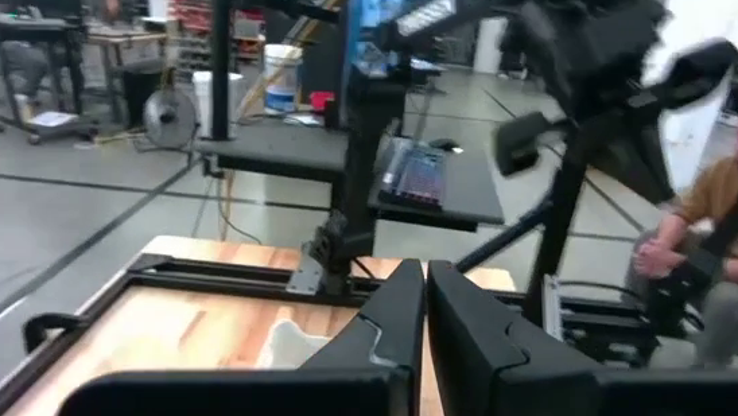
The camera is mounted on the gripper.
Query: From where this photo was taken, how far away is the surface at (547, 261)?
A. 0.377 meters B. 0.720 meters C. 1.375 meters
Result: B.
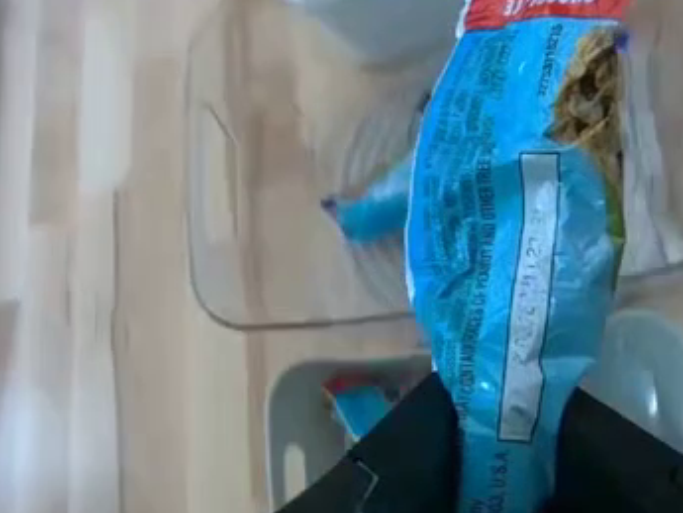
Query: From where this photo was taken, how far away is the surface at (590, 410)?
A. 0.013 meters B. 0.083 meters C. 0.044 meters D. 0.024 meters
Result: B.
